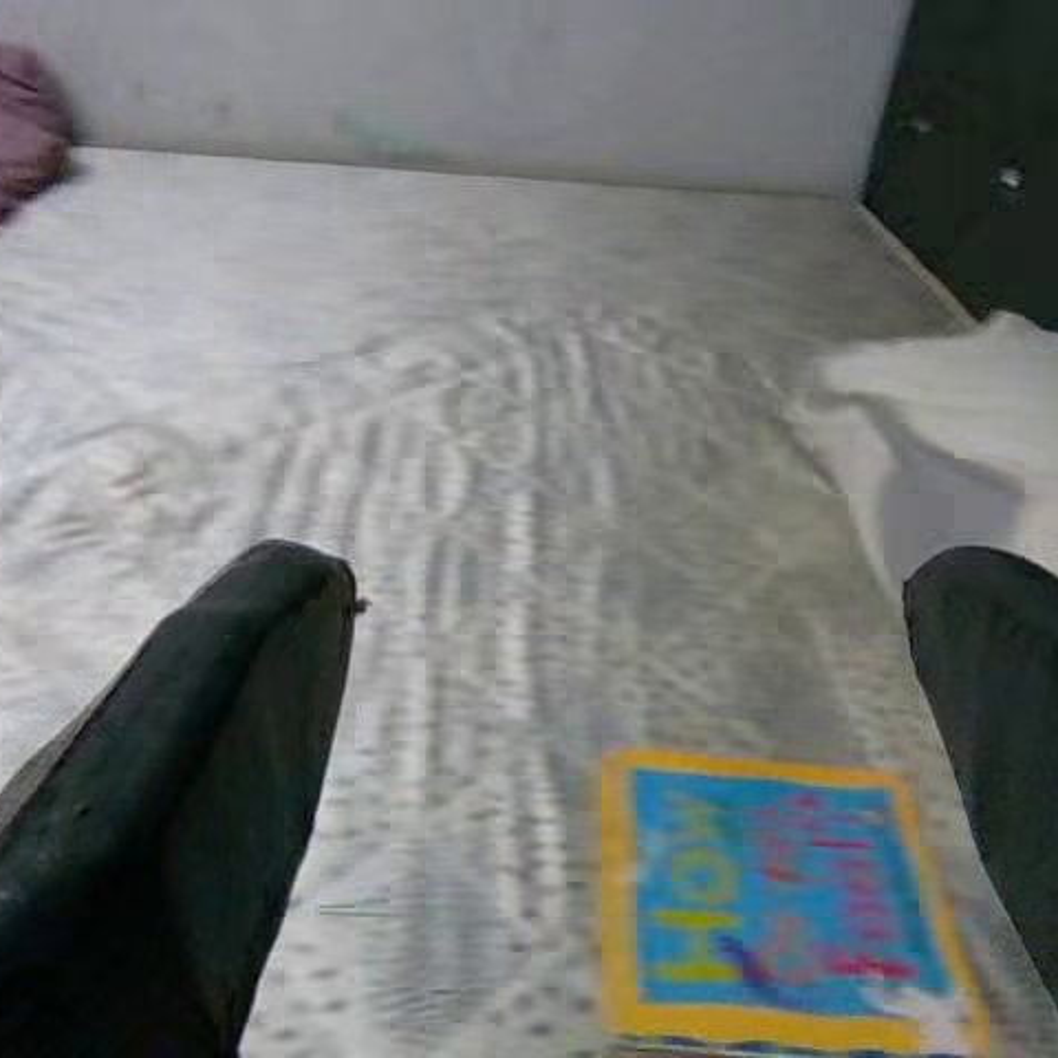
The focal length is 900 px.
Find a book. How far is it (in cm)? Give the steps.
Pixel: (774, 924)
Edge pixels: (603, 897), (953, 907)
Size in the image = √((953 − 603)² + (907 − 897)²) = 350 px
Real size ≈ 19.4 cm
Depth = focal length × real size / size in the image = 900 × 19.4 / 350 = 49.9 cm
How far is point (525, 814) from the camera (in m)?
0.515
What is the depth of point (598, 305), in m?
1.092
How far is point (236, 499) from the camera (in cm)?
73.0
